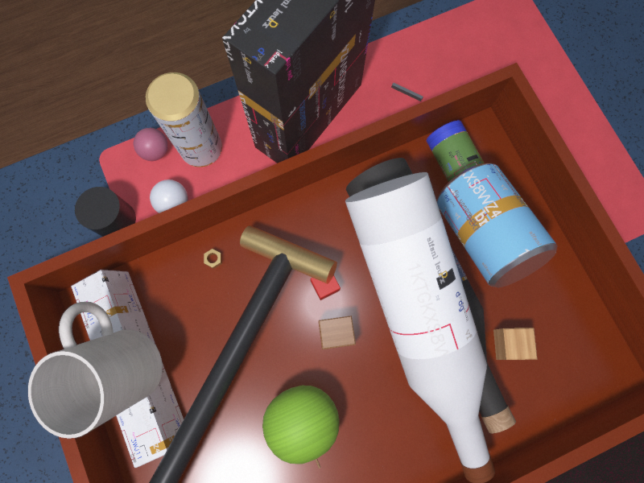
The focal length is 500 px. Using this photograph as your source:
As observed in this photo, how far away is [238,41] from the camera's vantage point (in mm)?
405

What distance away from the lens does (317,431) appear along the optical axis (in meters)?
0.478

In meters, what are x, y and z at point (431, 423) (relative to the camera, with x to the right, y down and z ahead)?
(0.122, 0.202, 0.552)

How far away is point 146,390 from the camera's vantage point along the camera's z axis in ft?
1.568

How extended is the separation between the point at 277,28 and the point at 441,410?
366mm

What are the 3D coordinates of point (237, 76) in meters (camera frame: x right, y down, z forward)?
(-0.077, -0.151, 0.456)

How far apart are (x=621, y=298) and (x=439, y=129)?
0.274 metres

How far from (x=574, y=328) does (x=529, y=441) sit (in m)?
0.138

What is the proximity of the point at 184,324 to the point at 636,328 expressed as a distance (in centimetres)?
50.3

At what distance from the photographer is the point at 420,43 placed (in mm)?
659

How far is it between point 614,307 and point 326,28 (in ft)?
1.442

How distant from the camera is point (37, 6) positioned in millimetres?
1697

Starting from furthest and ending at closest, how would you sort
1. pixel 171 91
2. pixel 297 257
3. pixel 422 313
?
pixel 297 257
pixel 171 91
pixel 422 313

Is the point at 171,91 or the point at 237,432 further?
the point at 237,432

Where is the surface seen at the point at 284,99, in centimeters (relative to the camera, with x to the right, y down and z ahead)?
(-3.4, -12.8, 44.9)

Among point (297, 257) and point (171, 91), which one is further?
point (297, 257)

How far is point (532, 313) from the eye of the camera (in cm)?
57.9

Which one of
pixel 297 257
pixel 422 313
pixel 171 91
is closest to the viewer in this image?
pixel 422 313

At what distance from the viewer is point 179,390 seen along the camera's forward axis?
1.828ft

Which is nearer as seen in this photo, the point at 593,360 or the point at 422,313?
the point at 422,313

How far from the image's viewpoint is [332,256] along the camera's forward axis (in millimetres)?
592

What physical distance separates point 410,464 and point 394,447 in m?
0.025

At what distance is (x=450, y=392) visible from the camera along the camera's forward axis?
0.438m
